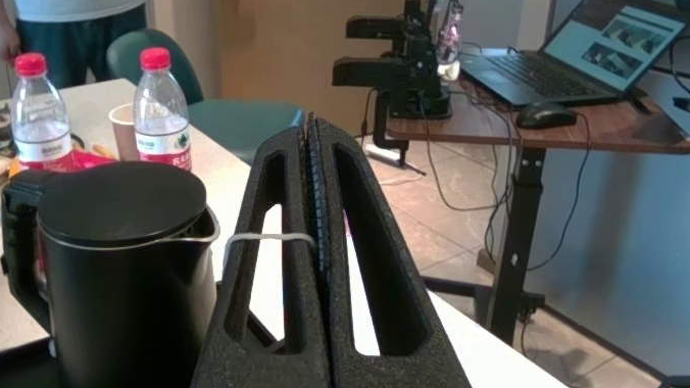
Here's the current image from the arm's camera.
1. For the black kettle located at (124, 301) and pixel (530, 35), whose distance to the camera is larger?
Farther: pixel (530, 35)
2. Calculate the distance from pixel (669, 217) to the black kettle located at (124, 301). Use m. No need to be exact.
My estimate is 1.38 metres.
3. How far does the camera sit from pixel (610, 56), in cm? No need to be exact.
The camera is 133 centimetres from pixel (610, 56).
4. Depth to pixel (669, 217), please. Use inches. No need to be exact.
Roughly 60 inches from the viewpoint.
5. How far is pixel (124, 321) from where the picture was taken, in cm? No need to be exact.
Estimated at 43 centimetres.
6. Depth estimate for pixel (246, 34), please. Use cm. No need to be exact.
Estimated at 251 centimetres.
